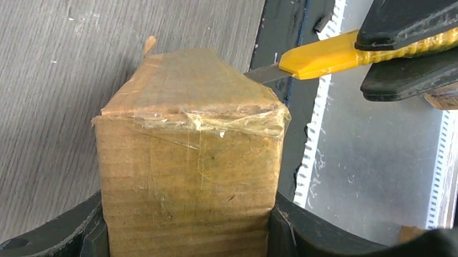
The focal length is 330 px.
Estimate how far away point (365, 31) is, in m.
0.113
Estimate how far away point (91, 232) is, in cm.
8.8
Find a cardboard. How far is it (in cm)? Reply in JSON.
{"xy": [191, 133], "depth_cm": 9.0}
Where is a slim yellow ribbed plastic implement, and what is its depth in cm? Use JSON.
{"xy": [334, 55], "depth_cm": 12.3}
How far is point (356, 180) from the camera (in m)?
0.448
